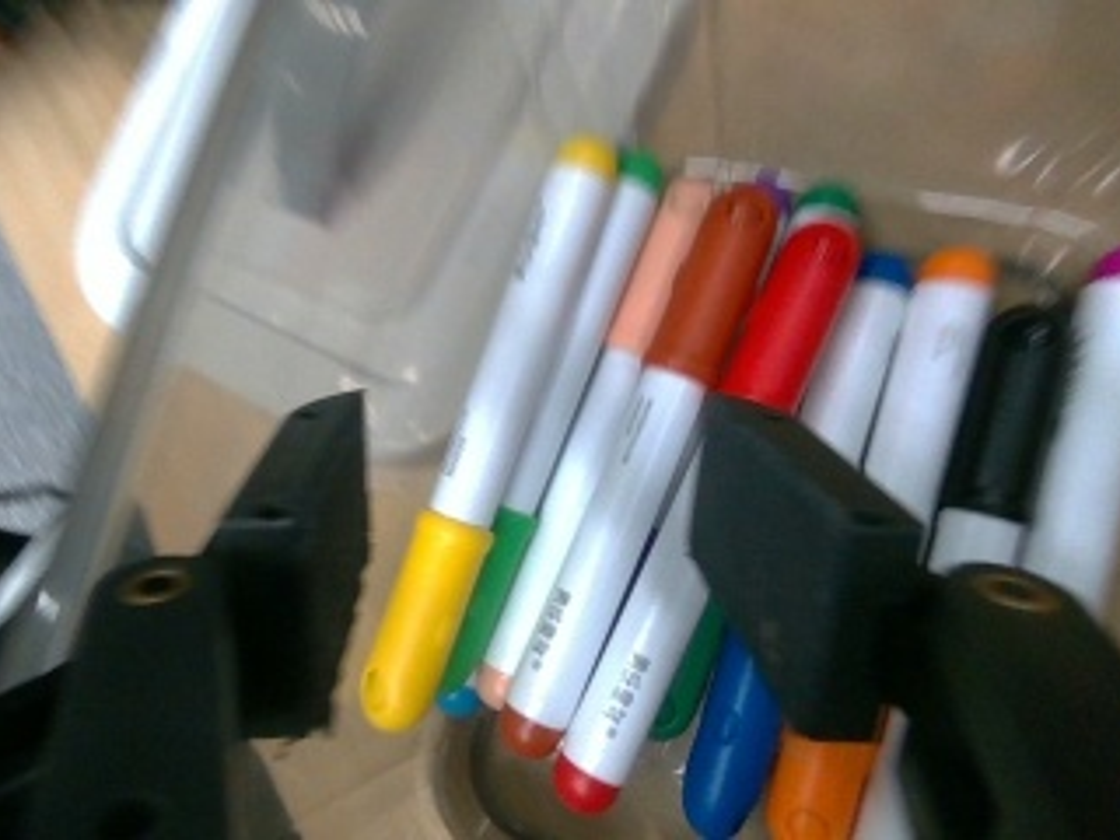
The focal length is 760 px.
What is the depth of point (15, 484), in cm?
111.3
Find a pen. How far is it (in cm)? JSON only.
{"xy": [446, 551], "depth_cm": 17.4}
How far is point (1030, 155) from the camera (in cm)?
17.9
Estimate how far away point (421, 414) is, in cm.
21.5
